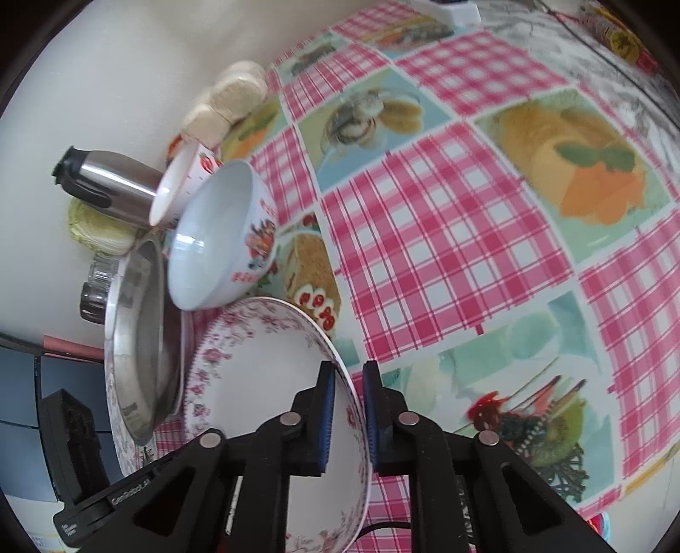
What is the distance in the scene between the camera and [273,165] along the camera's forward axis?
225 mm

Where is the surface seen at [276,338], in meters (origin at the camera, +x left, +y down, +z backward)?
(0.046, 0.026, -0.169)

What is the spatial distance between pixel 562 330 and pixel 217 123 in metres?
0.440

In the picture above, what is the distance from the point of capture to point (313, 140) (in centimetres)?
20.4

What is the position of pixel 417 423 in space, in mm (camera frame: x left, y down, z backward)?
(-23, 39, -74)

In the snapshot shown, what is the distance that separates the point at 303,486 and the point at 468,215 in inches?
7.55

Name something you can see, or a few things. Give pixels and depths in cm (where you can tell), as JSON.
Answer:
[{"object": "steel thermos", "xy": [110, 178]}, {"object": "smaller red-rimmed bowl", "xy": [183, 183], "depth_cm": 19.9}, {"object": "large steel plate", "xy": [135, 340], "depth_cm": 27.9}, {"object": "cabbage", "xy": [98, 229]}, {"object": "glass jar", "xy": [98, 280]}]

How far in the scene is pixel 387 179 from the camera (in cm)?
15.8

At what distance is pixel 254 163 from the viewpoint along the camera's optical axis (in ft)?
0.807

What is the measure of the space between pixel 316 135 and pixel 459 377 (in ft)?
0.733

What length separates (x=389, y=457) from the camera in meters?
0.065

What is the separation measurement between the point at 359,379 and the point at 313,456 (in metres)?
0.080

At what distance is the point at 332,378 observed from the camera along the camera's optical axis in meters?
0.101

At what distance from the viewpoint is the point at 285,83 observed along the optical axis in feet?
0.890

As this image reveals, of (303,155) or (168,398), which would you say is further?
(303,155)

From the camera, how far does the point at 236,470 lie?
0.207 feet

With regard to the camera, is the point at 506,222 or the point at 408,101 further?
the point at 408,101

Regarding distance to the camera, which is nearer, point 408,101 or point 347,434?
point 347,434
